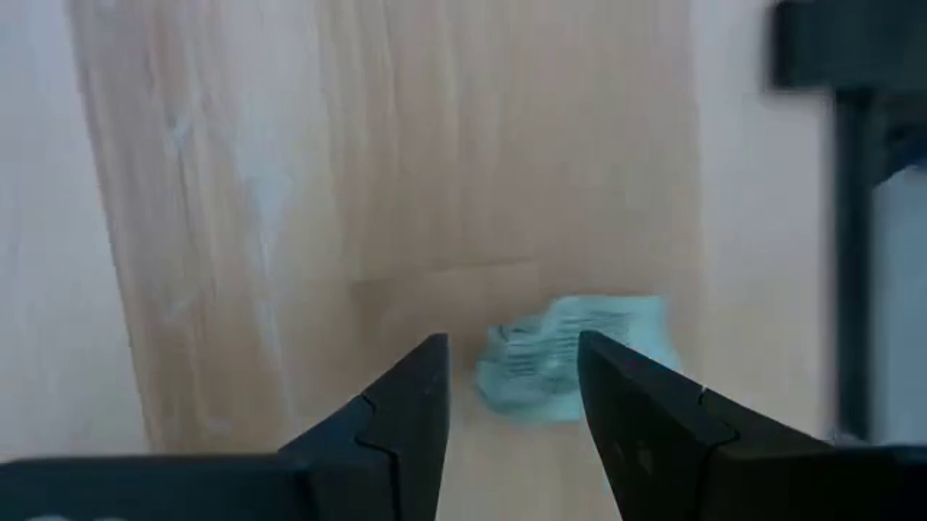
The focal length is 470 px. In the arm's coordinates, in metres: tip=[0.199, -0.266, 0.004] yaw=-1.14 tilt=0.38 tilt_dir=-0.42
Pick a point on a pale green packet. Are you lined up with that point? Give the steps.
Pale green packet: pixel (526, 366)
Going straight down, the gripper lands at: (492, 334)
Error right in the image ≈ 0.008 m
Error up in the image ≈ -0.008 m
Image right, in the arm's axes = (cos(yaw), sin(yaw)) = (cos(-1.14), sin(-1.14)) = (0.418, -0.909)
Image up, in the arm's axes = (-sin(yaw), cos(yaw)) = (0.909, 0.418)
Move = error right × image right + error up × image up = 0.008 × (0.418, -0.909) + (-0.008) × (0.909, 0.418) = (-0.004, -0.011) m
New position = tip + move = (0.199, -0.266) + (-0.004, -0.011) = (0.195, -0.277) m
Distance to move = √((-0.004)² + (-0.011)²) = 0.012 m
Lined up (within 0.02 m)? 0.012 < 0.02, so yes
